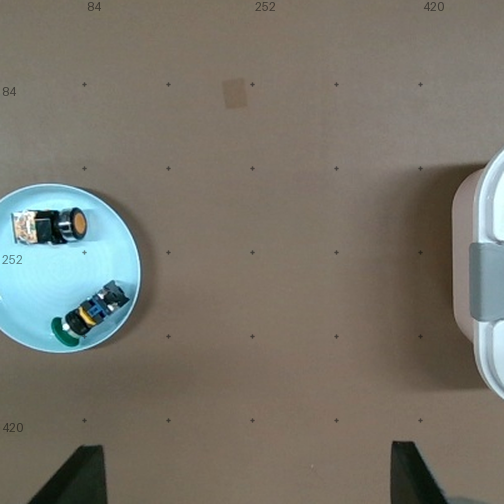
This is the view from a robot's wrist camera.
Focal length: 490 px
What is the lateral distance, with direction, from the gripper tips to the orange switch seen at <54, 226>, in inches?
left by 9.0 in
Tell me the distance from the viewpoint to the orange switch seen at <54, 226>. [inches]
~19.9 in
